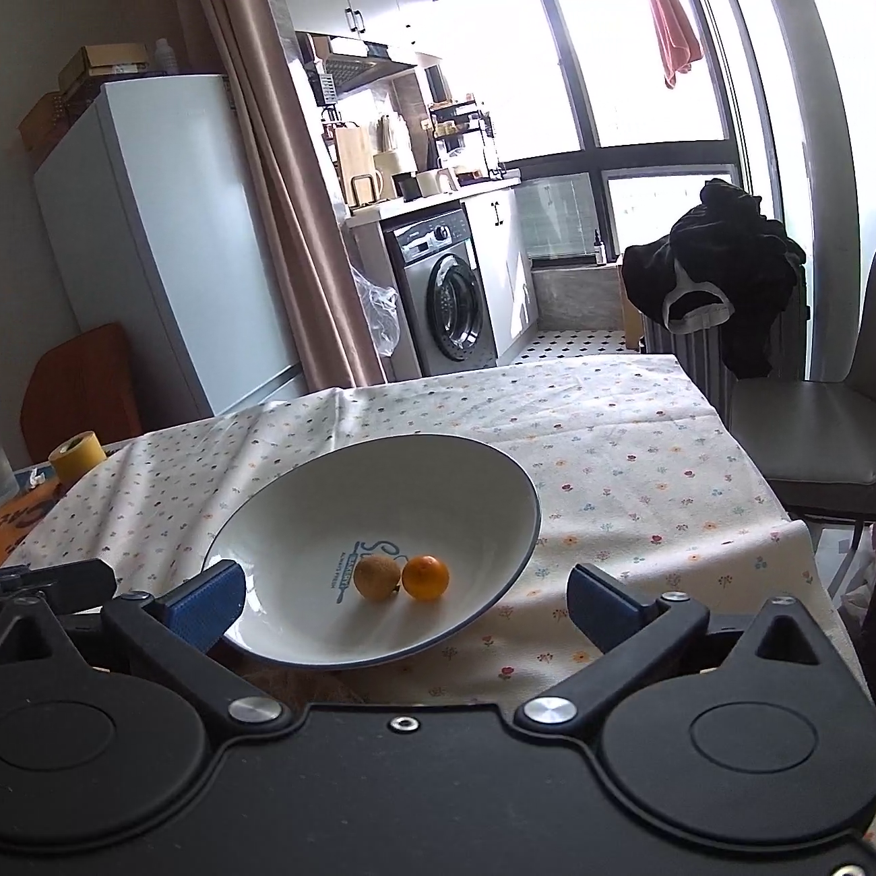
1. Hey, how wide's the brownish kiwi?
1) 15 millimeters
2) 26 millimeters
2
2. I'm trying to figure out if the yellow tape roll or the grey chair is closer to the camera. Which?
1) the grey chair
2) the yellow tape roll
2
3. Judging from the image, how far is the brownish kiwi seen at column 377, row 578 from the grey chair seen at column 828, row 431?
1) 949 millimeters
2) 646 millimeters
1
